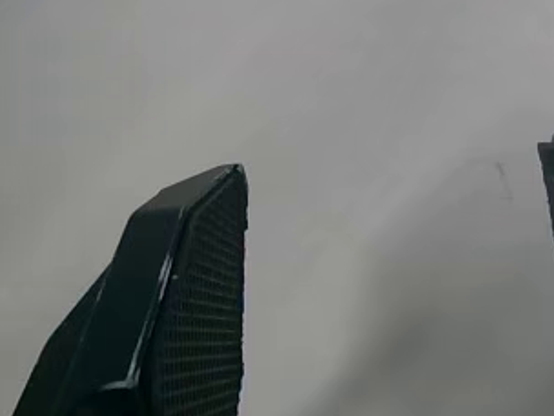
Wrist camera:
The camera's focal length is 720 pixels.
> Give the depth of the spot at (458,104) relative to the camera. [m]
0.16
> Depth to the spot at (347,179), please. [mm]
156
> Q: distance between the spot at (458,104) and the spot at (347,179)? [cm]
3
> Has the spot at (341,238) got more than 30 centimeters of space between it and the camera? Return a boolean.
False
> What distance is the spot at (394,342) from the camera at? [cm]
13
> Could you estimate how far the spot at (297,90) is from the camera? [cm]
18
